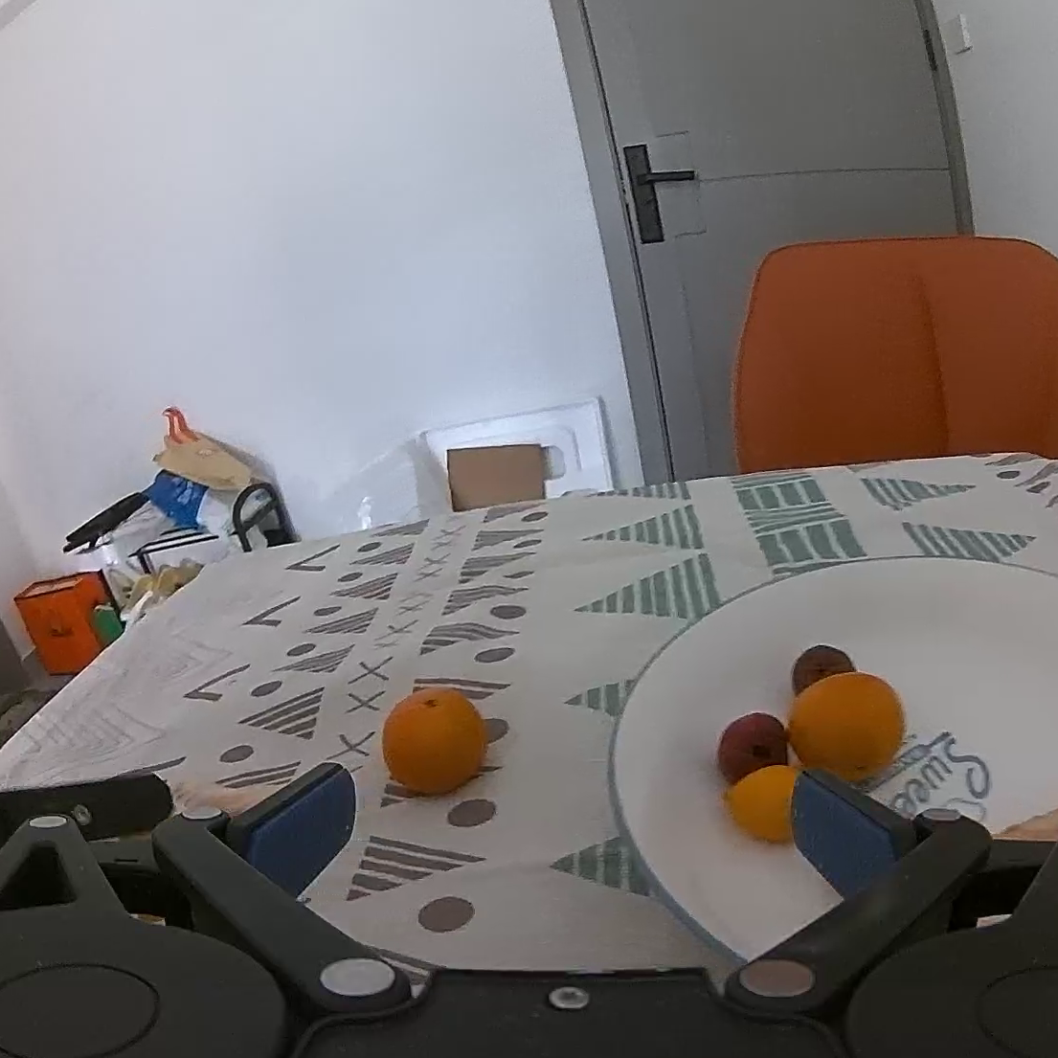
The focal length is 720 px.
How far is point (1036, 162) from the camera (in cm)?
95.9
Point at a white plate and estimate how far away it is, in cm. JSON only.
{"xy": [1040, 696], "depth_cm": 22.5}
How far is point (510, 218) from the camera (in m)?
1.50
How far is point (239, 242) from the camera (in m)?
1.58
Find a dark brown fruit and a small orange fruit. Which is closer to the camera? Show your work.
Dark brown fruit: at (753, 744), depth ~ 22.6 cm
Small orange fruit: at (434, 731), depth ~ 26.3 cm
Depths: 22.6 < 26.3
Closer to the camera: dark brown fruit
